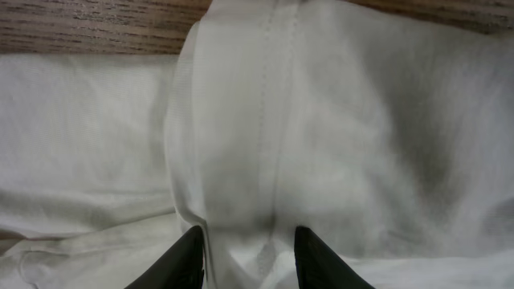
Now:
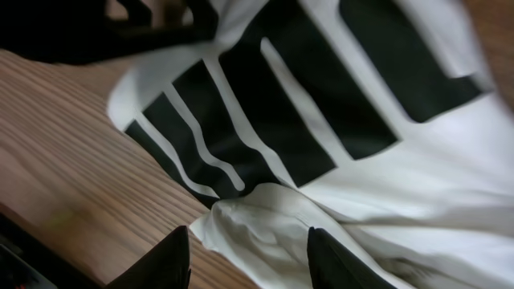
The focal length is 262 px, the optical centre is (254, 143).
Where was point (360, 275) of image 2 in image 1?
on the gripper
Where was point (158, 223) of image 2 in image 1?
out of view
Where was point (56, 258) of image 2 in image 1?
out of view
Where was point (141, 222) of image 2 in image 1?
out of view
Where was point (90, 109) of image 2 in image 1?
out of view
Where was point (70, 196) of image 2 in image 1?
out of view
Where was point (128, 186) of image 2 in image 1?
out of view
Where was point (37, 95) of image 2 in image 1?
out of view
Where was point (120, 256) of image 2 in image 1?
out of view
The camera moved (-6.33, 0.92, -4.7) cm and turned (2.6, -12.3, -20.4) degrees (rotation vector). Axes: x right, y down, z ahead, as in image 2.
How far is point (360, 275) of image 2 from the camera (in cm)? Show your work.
Same point in image 1: it moves with the camera, so can't triangulate
Depth ≈ 6.0 cm
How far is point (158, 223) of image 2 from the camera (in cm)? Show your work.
Same point in image 1: out of view, so can't triangulate
Depth ≈ 23.9 cm
